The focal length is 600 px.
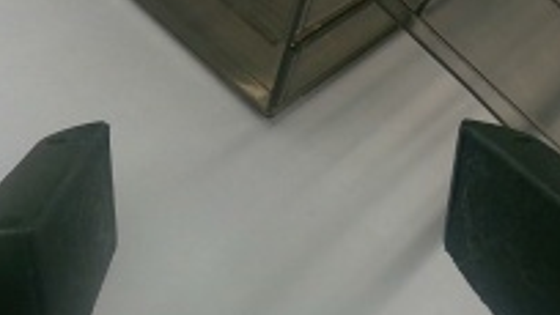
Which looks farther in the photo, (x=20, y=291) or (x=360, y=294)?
(x=360, y=294)

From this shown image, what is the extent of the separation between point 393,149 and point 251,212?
0.061m

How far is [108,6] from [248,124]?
0.075 metres

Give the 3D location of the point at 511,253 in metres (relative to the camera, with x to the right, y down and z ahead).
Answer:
(0.034, 0.014, 0.090)

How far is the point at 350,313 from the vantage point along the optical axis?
17.9cm

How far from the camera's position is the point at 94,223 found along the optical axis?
95 mm

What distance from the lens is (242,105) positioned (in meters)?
0.216

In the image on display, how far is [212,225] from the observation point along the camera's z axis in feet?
0.611

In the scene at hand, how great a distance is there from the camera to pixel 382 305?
0.183 metres

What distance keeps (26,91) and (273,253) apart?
0.101 meters

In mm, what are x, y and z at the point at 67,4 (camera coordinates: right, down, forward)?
(-82, -59, 226)

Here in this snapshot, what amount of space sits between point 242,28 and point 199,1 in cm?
2.1

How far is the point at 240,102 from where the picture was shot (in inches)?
8.55

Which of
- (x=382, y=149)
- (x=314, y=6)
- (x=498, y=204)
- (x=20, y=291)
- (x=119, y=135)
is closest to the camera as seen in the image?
(x=20, y=291)

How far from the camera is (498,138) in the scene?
98 mm

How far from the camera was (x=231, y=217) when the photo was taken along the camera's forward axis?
18.9 centimetres

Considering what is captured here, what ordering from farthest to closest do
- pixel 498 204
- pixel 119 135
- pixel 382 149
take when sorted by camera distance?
pixel 382 149 > pixel 119 135 > pixel 498 204

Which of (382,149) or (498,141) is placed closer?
(498,141)

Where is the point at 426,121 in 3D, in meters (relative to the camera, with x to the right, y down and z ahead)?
(0.055, -0.013, 0.230)

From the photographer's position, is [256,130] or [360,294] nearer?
[360,294]

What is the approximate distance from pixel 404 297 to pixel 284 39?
3.46 inches

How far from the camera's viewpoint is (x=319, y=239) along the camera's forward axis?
19.2 centimetres
